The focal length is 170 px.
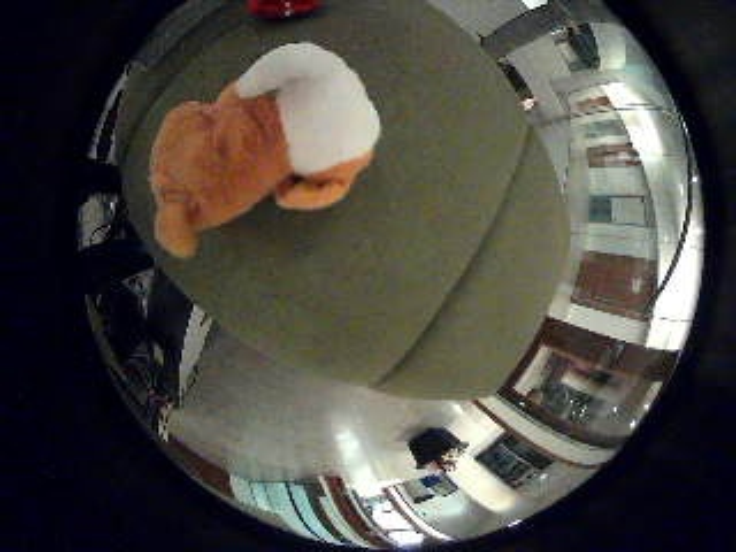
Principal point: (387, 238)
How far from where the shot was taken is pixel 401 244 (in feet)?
0.647

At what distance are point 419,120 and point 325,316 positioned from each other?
0.852 feet

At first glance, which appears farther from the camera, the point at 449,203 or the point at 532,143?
the point at 532,143

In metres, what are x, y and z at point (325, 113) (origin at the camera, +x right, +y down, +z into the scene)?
(-0.034, -0.064, 0.077)

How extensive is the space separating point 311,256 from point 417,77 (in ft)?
0.896

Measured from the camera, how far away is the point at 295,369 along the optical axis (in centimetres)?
16.1

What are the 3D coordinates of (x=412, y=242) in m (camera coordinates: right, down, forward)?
(0.027, 0.011, 0.203)

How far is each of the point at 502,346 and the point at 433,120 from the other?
19.73 inches

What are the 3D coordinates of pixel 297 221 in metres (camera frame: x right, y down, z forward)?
(-0.088, -0.011, 0.153)

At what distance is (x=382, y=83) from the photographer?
172 millimetres

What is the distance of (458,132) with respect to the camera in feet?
0.726

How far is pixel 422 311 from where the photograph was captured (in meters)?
0.218

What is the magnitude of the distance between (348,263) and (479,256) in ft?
0.659

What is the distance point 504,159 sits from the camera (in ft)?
0.887

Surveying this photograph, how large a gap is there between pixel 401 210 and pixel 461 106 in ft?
0.666

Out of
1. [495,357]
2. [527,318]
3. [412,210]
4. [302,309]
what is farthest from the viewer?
[527,318]

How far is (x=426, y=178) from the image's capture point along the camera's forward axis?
8.03 inches

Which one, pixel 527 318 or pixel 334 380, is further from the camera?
pixel 527 318

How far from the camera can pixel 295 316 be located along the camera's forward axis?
15.8 cm

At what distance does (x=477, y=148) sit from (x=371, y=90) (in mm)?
178

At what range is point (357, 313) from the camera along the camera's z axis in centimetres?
18.4

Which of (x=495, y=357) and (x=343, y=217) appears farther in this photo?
(x=495, y=357)

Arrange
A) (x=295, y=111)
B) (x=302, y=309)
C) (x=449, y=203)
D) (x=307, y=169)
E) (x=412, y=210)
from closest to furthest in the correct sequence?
1. (x=295, y=111)
2. (x=307, y=169)
3. (x=302, y=309)
4. (x=412, y=210)
5. (x=449, y=203)
